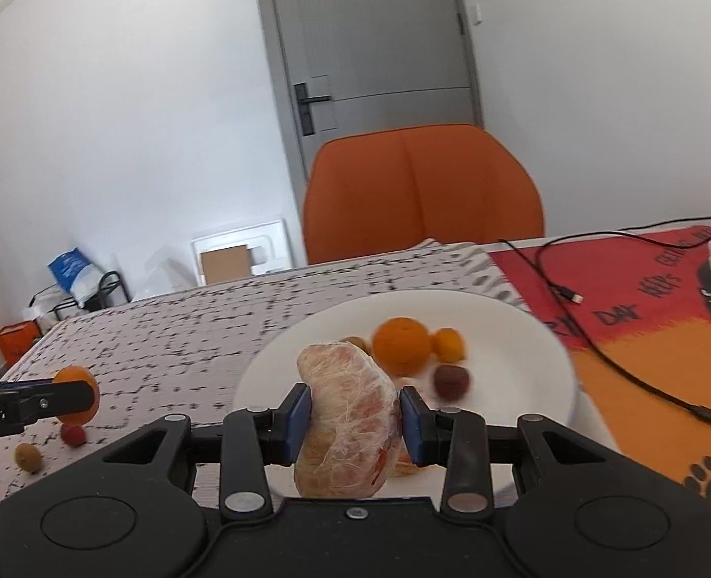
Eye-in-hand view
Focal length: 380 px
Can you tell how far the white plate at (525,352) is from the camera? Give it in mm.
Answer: Around 228 millimeters.
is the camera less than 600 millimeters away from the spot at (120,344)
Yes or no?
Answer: Yes
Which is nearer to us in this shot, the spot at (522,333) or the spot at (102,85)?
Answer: I'd say the spot at (522,333).
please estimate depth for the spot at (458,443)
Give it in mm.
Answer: 77 millimeters.
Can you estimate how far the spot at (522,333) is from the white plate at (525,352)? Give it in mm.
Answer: Just about 16 millimeters.
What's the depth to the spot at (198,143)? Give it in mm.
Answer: About 1538 millimeters.
